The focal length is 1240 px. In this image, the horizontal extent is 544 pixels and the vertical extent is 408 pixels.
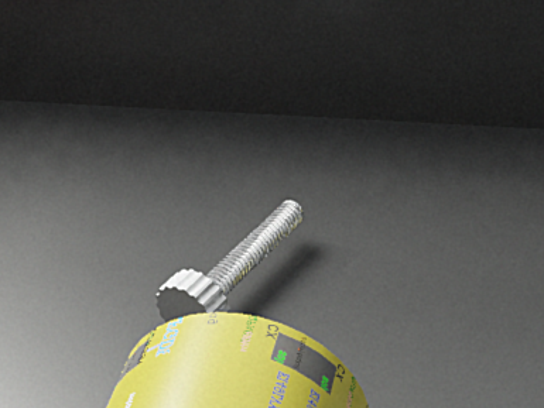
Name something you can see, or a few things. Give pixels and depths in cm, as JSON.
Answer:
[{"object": "bolt", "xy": [229, 273], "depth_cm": 50.4}]

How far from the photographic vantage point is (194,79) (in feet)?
2.072

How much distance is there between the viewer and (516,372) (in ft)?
1.543

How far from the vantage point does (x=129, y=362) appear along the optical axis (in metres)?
0.395

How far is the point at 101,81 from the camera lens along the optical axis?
644mm

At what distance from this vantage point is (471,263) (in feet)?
1.723

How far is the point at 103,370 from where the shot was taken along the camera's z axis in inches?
19.28

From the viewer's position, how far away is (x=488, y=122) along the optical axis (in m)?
0.609
